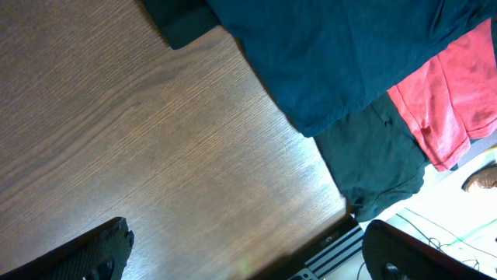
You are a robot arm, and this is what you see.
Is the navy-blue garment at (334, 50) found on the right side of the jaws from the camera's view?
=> Yes.
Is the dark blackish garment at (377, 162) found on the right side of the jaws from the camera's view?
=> Yes.
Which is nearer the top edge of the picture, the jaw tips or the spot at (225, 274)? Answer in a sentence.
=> The jaw tips are nearer the top of the picture than the spot at (225, 274).
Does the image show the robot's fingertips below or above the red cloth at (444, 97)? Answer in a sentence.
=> In the image, the robot's fingertips are below the red cloth at (444, 97).
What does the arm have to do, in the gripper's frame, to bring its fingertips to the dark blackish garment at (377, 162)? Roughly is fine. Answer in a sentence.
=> It's 18 centimeters to the right, 10 centimeters down and 23 centimeters forward in the gripper's frame.
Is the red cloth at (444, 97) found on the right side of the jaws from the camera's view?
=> Yes.
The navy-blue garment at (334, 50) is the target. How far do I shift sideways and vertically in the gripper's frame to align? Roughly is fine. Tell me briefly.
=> Go 9 centimeters to the right and 5 centimeters up.
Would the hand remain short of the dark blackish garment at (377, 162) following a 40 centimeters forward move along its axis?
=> No.
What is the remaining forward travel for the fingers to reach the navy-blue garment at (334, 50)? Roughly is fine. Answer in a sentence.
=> Along the gripper's pointing direction, the navy-blue garment at (334, 50) lies ahead of the fingertips by 20 centimeters.
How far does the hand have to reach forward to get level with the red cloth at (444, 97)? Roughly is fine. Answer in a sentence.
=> Depth-wise, along the approach, the red cloth at (444, 97) lies in front of the fingers by 24 centimeters.
